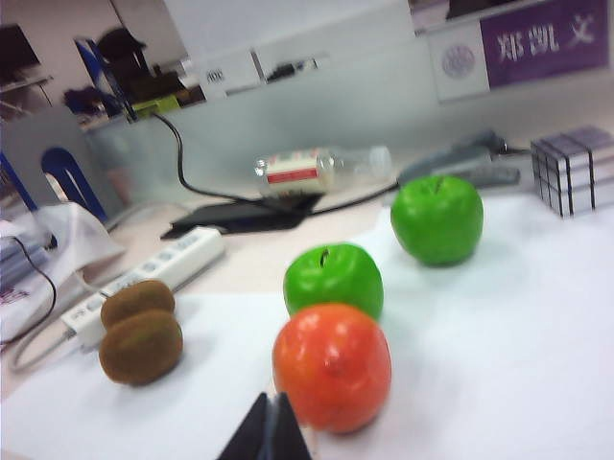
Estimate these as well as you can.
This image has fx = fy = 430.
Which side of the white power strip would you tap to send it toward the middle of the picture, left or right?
Left.

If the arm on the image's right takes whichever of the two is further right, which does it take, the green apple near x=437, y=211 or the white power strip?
The green apple.

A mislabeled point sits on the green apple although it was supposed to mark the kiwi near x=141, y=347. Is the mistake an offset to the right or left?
Right.

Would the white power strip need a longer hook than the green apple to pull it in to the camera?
Yes.

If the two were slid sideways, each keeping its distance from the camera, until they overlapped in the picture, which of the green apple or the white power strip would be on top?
The green apple.

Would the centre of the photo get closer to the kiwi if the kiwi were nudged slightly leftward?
No.

